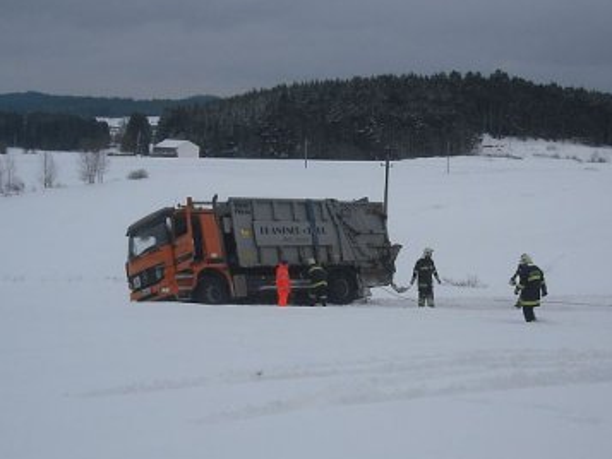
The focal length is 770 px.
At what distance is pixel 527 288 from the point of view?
15.5 meters

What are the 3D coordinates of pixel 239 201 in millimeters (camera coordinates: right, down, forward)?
(-1679, -711, 19476)

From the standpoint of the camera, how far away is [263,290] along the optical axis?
19.1 metres

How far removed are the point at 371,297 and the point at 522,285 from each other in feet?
21.6

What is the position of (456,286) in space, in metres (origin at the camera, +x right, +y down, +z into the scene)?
(5.38, 2.04, 27.05)

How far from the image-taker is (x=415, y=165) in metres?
74.4

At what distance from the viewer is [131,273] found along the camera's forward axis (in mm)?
20771

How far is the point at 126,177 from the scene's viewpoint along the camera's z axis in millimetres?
68441

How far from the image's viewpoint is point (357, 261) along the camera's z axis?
20472 millimetres

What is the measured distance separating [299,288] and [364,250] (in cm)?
236

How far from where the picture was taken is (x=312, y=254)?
20004 millimetres

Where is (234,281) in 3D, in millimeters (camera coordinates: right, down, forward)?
(-1768, 1290, 18969)

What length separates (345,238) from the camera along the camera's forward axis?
20552 mm

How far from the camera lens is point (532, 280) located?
15.5 metres
